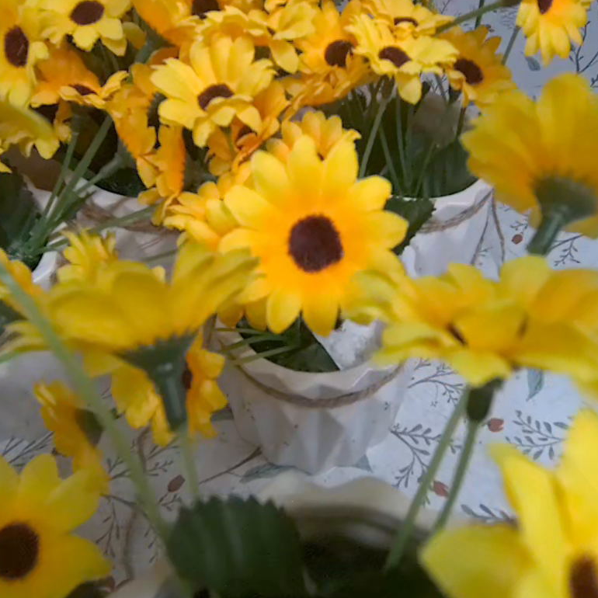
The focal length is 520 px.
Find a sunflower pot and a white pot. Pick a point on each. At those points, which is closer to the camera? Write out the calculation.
Sunflower pot: at (316, 418), depth ≈ 21.1 cm
White pot: at (446, 243), depth ≈ 25.1 cm
Depths: 21.1 < 25.1
Closer: sunflower pot
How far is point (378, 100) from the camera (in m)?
0.211
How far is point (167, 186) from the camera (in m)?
0.171
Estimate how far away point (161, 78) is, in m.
0.154
